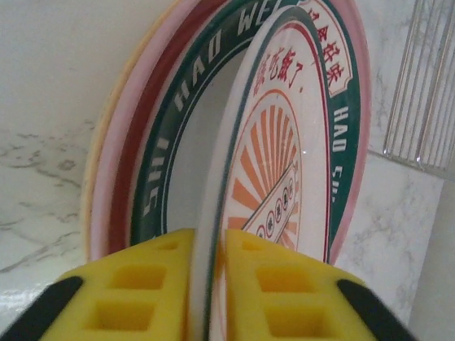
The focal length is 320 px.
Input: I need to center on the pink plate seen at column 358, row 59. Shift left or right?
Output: right
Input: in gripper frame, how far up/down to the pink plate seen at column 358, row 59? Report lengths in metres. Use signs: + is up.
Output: 0.026
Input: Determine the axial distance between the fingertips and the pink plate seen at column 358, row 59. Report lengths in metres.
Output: 0.121
